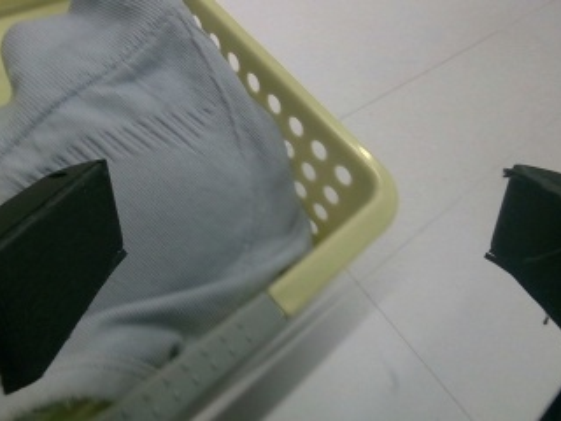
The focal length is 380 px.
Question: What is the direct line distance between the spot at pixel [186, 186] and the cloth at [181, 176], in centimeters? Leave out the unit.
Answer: 0.5

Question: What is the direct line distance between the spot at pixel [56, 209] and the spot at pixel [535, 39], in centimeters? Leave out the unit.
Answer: 42.3

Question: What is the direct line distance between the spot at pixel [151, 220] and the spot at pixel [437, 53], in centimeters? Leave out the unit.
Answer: 28.2

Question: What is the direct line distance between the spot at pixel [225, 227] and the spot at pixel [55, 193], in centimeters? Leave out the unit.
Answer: 8.8

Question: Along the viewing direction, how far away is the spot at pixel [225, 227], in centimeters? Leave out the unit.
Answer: 15.4

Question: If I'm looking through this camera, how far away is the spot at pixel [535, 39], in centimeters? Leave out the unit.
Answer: 34.8

